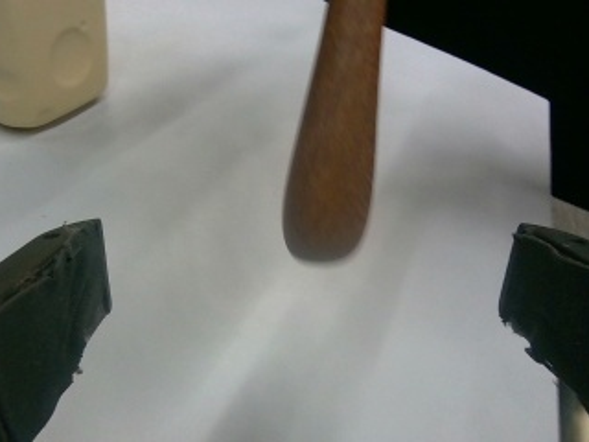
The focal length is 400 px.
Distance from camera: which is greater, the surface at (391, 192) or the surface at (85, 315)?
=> the surface at (391, 192)
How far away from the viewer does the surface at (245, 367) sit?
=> 17.3 cm
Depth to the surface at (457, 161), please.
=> 34.2 cm
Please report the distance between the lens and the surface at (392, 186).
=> 29.2 cm
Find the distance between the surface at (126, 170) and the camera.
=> 23.2 cm
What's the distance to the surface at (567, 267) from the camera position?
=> 7.5 cm
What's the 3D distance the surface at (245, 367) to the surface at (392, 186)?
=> 17.4 cm
